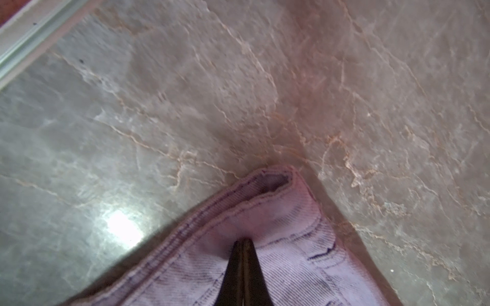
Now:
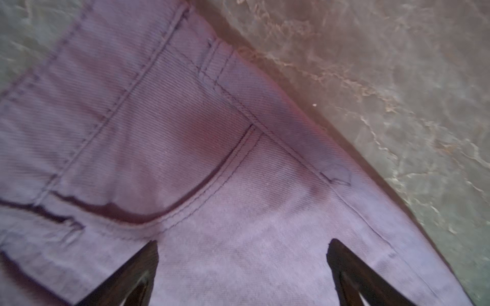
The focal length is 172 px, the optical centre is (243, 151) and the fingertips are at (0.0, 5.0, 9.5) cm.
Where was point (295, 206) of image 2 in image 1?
out of view
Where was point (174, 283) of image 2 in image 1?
out of view
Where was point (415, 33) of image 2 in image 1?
[484, 219]
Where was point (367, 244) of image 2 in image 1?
out of view
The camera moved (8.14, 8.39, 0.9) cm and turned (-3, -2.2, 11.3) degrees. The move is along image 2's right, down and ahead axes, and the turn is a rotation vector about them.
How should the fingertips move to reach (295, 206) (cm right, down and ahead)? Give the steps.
Match in image 1: out of view, so can't triangulate
Depth by eye ≈ 12.6 cm
Right of the camera ≈ 3.8 cm
Down from the camera ≈ 3.7 cm
From the fingertips = (right, down, depth) - fingertips = (3.8, 3.7, 12.6) - (0.0, 5.0, 9.5) = (3.8, -1.3, 3.1) cm
Would closing now pinch that exact spot? no
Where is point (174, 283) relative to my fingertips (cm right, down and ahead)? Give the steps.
Match in image 1: out of view, so can't triangulate
Depth by eye ≈ 12.2 cm
Right of the camera ≈ -4.9 cm
Down from the camera ≈ 8.8 cm
From the fingertips = (right, down, depth) - fingertips = (-4.9, 8.8, 12.2) - (0.0, 5.0, 9.5) = (-4.9, 3.8, 2.7) cm
Would closing now pinch that exact spot? no
